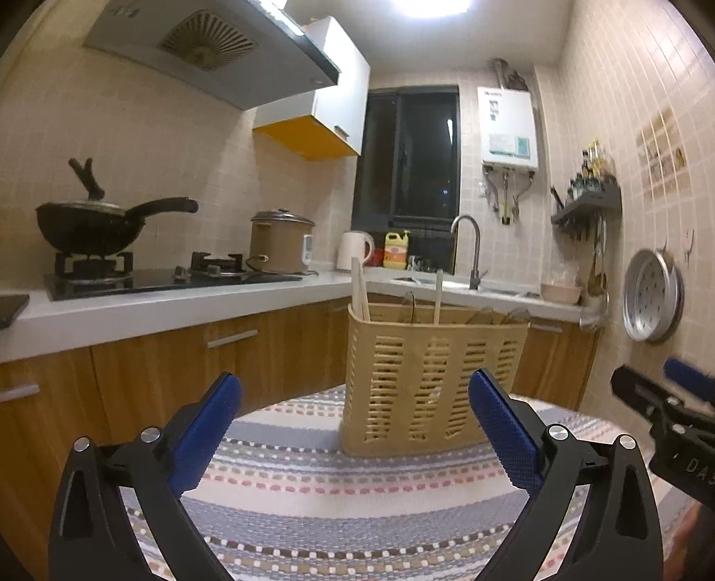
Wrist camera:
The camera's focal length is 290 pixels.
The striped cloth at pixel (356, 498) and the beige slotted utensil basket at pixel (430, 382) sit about 5 inches from each other.
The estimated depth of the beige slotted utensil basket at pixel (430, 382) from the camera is 10 inches.
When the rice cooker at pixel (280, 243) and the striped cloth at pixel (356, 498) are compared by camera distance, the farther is the rice cooker.
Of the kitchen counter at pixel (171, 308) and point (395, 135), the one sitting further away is point (395, 135).
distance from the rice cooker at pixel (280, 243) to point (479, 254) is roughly 44 inches
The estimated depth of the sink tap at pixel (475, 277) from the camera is 56 inches.
